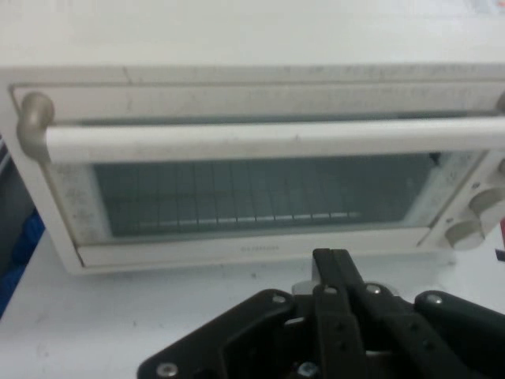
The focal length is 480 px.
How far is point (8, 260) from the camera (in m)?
0.795
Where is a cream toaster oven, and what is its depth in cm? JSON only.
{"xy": [197, 132], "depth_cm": 31.7}
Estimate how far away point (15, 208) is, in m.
0.816
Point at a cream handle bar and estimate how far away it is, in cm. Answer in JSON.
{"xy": [55, 144], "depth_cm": 30.4}
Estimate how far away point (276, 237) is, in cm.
52.5
